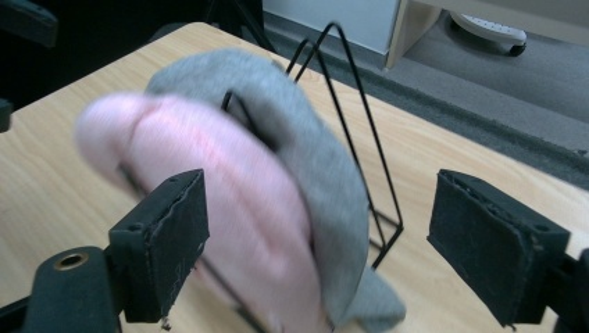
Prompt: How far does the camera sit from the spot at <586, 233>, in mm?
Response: 289 mm

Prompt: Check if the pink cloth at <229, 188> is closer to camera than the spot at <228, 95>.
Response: Yes

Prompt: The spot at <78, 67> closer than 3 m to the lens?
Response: Yes

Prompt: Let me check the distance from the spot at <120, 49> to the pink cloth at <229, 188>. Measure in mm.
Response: 1573 mm

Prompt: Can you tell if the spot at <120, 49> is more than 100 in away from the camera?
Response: No

